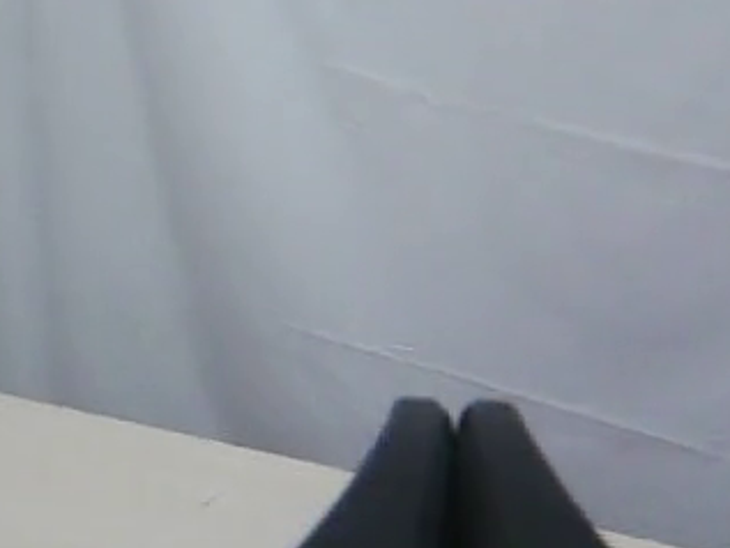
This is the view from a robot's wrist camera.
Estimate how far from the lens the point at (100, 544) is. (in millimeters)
approximately 722 millimeters

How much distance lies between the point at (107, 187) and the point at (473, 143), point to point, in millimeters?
approximately 416 millimeters

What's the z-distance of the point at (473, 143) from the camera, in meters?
approximately 1.098 meters

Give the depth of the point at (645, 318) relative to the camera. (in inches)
approximately 42.8 inches

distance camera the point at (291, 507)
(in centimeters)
approximately 76.7 centimeters

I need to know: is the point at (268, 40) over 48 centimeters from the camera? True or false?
true

